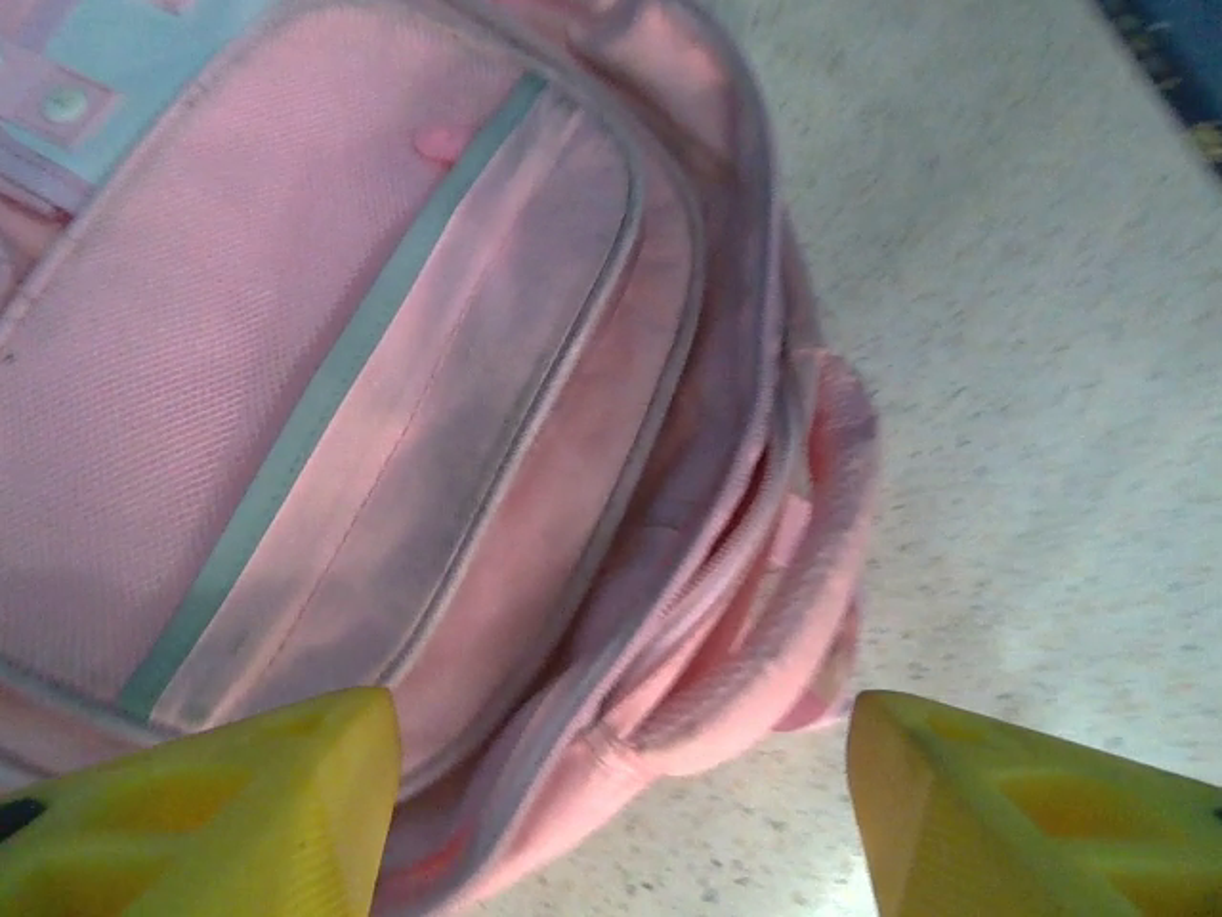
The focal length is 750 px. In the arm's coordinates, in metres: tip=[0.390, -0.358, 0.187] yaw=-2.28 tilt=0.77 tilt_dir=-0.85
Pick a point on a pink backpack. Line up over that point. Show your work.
Pink backpack: pixel (422, 381)
Where the gripper would land: (572, 706)
Error right in the picture ≈ -0.041 m
Error up in the picture ≈ 0.083 m
Picture right, in the arm's axes = (cos(yaw), sin(yaw)) = (cos(-2.28), sin(-2.28)) = (-0.651, -0.759)
Picture up, in the arm's axes = (-sin(yaw), cos(yaw)) = (0.759, -0.651)
Move = error right · picture right + error up · picture up = -0.041 · (-0.651, -0.759) + 0.083 · (0.759, -0.651) = (0.090, -0.023) m
New position = tip + move = (0.390, -0.358) + (0.090, -0.023) = (0.480, -0.381) m
Distance to move = √(0.090² + (-0.023)²) = 0.093 m
Lined up already (within 0.02 m)? 0.093 ≥ 0.02, so no
